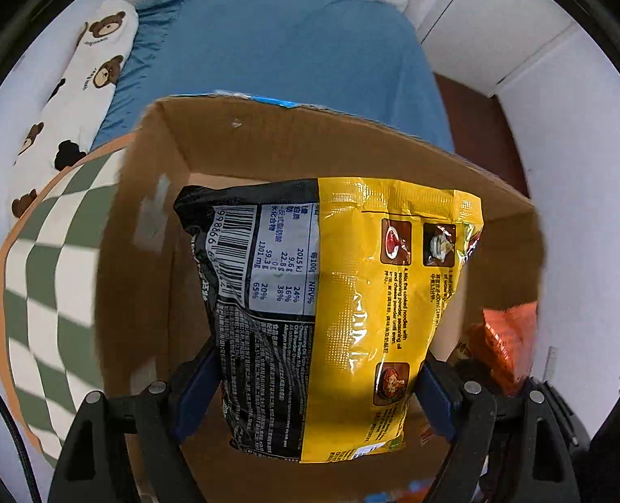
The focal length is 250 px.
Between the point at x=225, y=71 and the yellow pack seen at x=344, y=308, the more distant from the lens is the point at x=225, y=71.
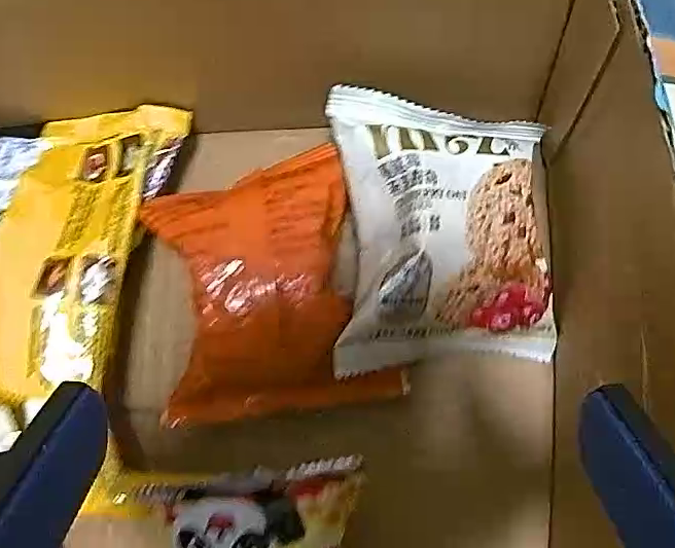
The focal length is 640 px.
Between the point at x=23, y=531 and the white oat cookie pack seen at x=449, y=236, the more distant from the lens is the white oat cookie pack seen at x=449, y=236.
